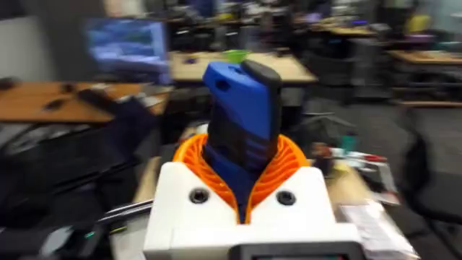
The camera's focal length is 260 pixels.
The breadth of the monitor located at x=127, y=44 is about 0.31 m.
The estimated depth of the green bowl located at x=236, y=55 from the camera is 2.60 m.
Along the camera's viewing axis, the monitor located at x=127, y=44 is 1.49 m out.
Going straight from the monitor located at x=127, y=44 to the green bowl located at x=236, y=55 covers 1.30 m.
